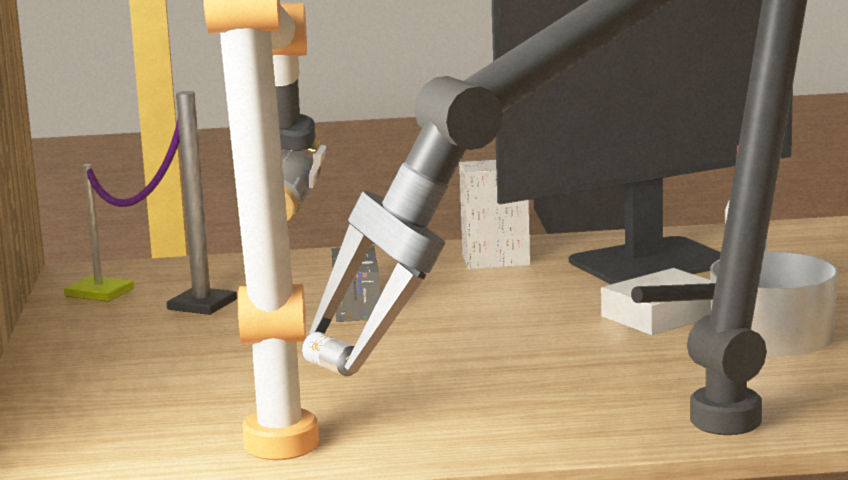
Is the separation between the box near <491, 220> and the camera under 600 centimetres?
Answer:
yes
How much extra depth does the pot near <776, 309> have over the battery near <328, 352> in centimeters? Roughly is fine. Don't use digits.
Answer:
forty-eight centimetres
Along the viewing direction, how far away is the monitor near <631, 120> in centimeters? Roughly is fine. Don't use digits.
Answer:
two hundred sixty-two centimetres
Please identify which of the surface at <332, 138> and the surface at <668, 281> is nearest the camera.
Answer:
the surface at <668, 281>
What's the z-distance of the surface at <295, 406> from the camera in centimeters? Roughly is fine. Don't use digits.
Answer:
two hundred three centimetres
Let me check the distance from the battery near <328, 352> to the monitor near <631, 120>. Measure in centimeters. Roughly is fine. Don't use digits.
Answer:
ninety-eight centimetres
